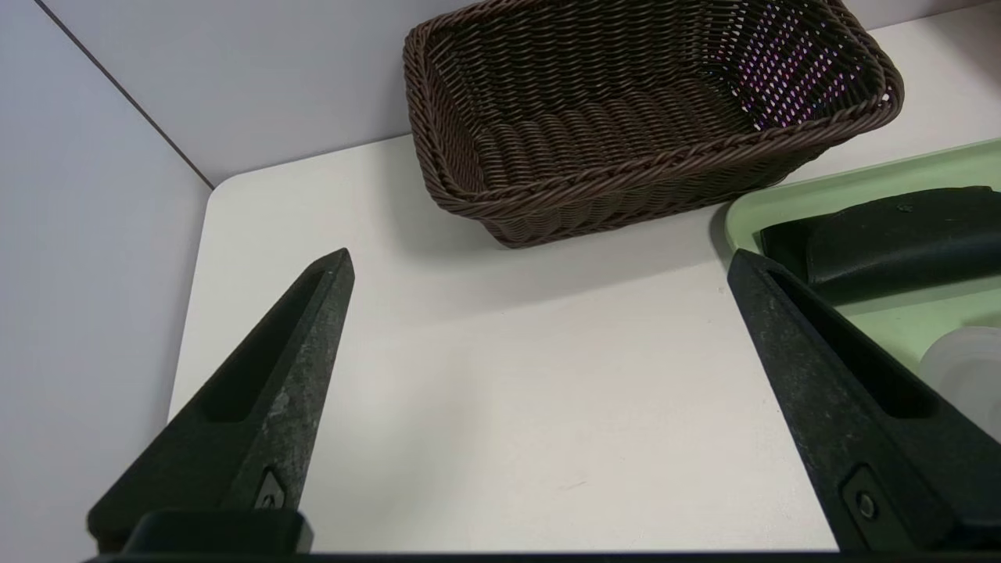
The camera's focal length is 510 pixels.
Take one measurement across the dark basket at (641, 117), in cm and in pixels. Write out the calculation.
Real size ≈ 30.0 cm
Opposite edges: (414, 143), (879, 46)
Size in pixels = sqrt((879 - 414)^2 + (143 - 46)^2) = 475 px
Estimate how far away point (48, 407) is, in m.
0.294
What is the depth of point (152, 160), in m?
0.420
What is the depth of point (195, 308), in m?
0.417
